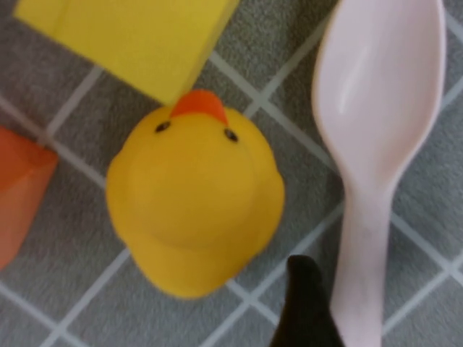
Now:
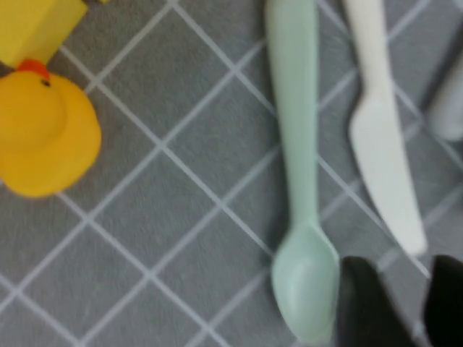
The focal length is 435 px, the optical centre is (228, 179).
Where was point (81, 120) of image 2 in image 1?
[257, 173]
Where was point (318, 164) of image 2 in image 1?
out of view
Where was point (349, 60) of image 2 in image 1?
out of view
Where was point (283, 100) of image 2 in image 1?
out of view
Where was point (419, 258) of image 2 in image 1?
out of view
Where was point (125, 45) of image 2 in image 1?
[306, 38]
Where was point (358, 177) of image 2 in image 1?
out of view
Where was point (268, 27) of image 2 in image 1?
out of view
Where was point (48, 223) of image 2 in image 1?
[196, 306]
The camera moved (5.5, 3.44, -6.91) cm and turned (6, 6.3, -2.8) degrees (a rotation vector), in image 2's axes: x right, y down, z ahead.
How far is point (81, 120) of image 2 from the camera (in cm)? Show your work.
Match in image 1: (257, 173)
Lens distortion: small
With the camera's turn undone = (257, 173) rotated by (-6, -6.3, 2.8) degrees = (208, 219)
Parallax in x = 208 − 81 = 127 px
Pixels from centre = 208 − 228 = -20 px
Depth = (focal length × move right − pixels from centre × move ahead) / parallax = (435 × 5.5 − (-20) × (-6.91)) / 127 = (2392.5 − 138.2) / 127 = 2254.3 / 127 = 17.8 cm
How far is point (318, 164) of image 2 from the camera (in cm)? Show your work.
Match in image 1: out of view, so can't triangulate
Depth by eye ≈ 20.7 cm
